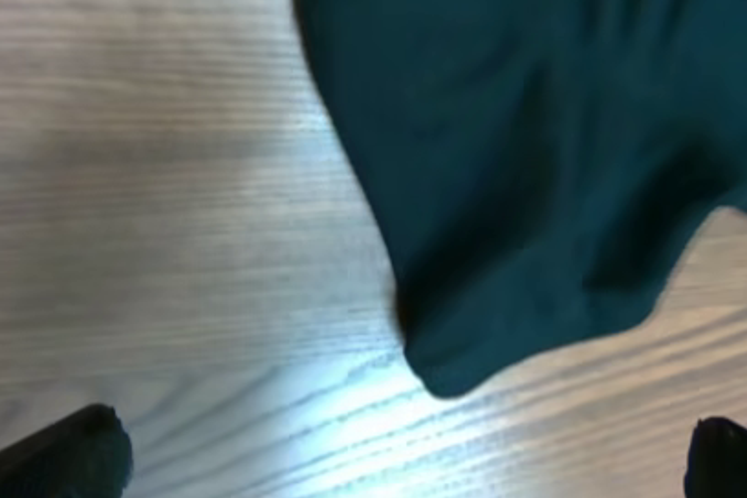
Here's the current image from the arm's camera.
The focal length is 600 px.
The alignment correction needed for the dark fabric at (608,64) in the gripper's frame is 8.1cm to the right and 2.6cm up.
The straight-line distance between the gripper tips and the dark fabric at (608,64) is 19.2cm.
